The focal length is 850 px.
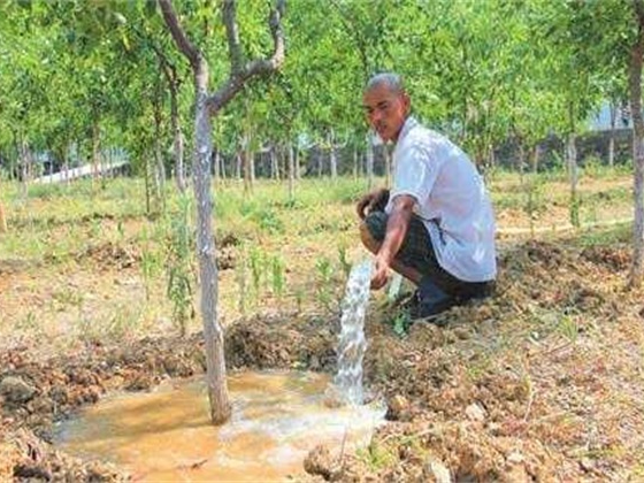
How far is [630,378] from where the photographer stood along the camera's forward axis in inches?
149

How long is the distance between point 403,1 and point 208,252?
8.06 metres

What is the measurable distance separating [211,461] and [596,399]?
5.27ft

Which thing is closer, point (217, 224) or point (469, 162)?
point (469, 162)

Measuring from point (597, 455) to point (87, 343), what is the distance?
3377mm

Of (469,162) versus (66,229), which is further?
(66,229)

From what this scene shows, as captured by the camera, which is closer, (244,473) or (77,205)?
(244,473)

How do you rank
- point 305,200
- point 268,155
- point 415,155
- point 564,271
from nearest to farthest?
point 415,155 < point 564,271 < point 305,200 < point 268,155

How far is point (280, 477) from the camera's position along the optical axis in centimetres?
315

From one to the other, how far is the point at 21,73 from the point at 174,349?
12.4m

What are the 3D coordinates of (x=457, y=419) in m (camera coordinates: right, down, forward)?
(0.55, 0.72, 3.44)

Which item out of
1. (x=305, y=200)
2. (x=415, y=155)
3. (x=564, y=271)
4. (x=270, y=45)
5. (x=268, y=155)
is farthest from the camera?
(x=268, y=155)

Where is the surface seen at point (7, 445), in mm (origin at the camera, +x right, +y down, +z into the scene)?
(-1213, 788, 3239)

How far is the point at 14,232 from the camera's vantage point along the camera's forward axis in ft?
41.4

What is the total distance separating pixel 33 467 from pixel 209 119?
1615mm

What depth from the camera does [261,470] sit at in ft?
10.6

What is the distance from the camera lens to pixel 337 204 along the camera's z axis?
54.6 ft

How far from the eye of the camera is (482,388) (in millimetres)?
3684

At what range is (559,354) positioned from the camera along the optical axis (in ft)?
13.4

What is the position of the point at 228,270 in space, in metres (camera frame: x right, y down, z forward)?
(-0.91, 0.28, 8.17)

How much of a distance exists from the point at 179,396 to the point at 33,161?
4103cm

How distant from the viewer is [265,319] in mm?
5502

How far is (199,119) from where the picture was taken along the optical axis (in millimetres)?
3711
